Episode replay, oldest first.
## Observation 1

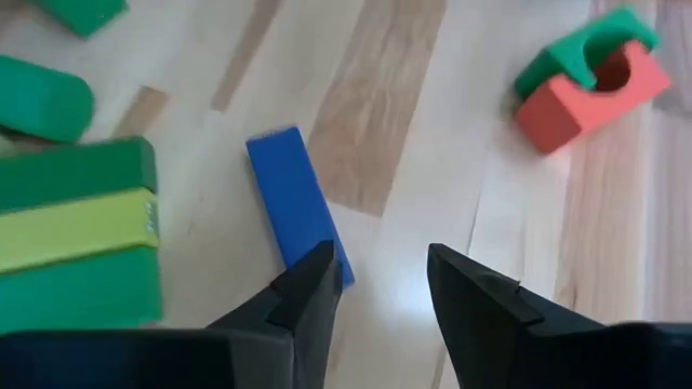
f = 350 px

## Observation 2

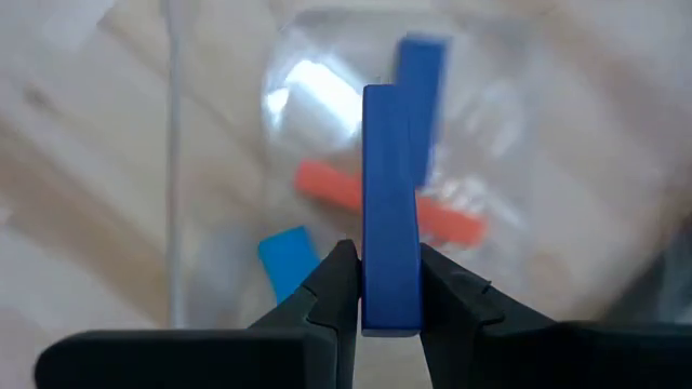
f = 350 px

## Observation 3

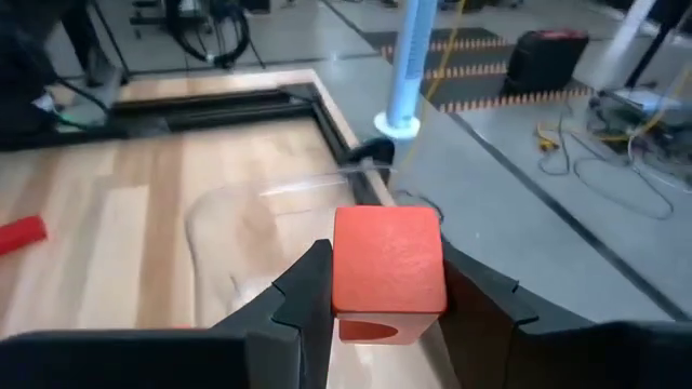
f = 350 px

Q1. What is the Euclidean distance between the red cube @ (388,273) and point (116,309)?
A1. 11.8 in

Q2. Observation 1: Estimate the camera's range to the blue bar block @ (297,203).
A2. 5.9 in

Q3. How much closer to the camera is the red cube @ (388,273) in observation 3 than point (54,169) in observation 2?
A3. 4.0 in

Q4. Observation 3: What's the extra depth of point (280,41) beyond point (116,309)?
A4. 107.7 in

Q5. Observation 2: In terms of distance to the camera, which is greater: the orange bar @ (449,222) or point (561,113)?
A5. point (561,113)

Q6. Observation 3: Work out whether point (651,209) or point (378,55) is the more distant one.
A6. point (378,55)

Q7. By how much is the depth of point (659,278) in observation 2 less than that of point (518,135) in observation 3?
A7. 77.6 in

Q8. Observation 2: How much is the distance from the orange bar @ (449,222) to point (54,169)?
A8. 8.5 in

